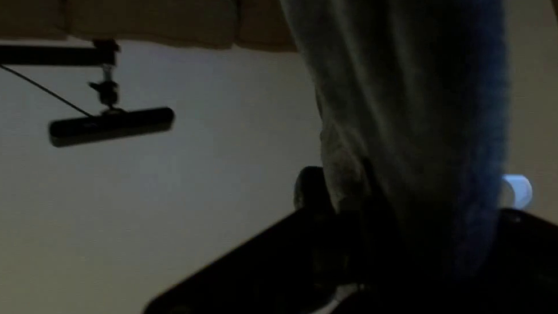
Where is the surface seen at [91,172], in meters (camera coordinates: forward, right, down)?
(1.409, -0.604, 0.050)

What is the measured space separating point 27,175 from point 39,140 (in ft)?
0.37

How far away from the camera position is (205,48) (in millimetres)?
1420

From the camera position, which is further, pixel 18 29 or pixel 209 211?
pixel 209 211

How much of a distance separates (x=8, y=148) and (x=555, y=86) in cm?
176.7

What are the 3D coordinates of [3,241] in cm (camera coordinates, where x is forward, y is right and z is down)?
(134.7, -83.2, 25.5)

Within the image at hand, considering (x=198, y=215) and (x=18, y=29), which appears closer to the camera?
(x=18, y=29)

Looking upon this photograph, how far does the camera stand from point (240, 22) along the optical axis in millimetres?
1401

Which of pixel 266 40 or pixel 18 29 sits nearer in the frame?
pixel 18 29

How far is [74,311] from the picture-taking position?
139.3cm

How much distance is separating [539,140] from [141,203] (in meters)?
1.35

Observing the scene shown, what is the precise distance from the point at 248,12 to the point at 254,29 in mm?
62

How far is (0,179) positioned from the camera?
1.35 m

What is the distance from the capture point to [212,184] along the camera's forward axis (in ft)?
4.93

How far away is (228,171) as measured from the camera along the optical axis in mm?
1517

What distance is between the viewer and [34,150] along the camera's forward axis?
1.37 metres

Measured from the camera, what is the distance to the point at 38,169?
1.37m

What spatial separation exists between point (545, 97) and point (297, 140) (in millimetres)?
867

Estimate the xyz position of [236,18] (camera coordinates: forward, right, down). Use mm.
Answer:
(1388, -140, -458)

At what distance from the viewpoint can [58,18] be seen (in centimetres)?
122.6

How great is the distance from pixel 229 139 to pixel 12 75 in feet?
2.27
